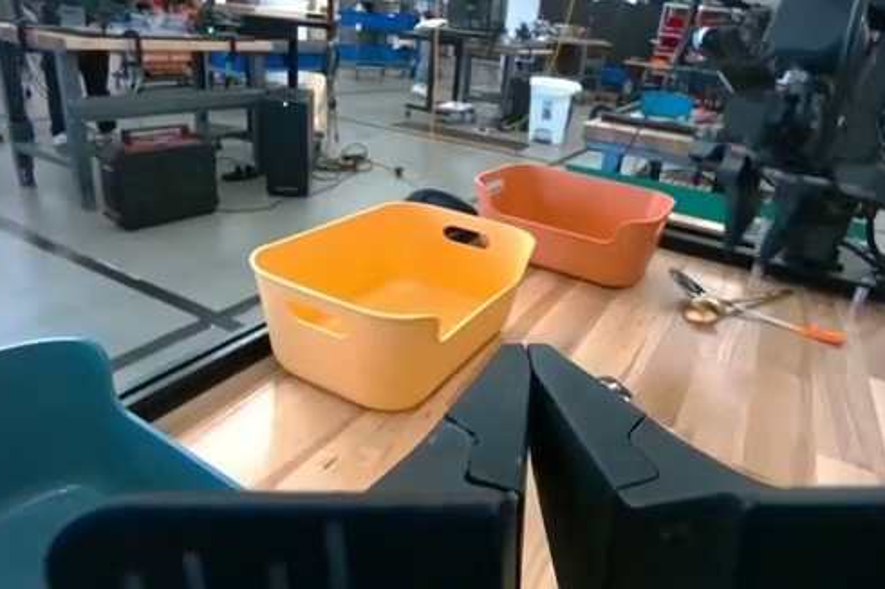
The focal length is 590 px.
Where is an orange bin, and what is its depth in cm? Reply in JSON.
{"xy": [593, 219], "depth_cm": 71.2}
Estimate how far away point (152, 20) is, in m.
3.438
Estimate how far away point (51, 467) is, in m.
0.279
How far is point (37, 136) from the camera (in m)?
3.419
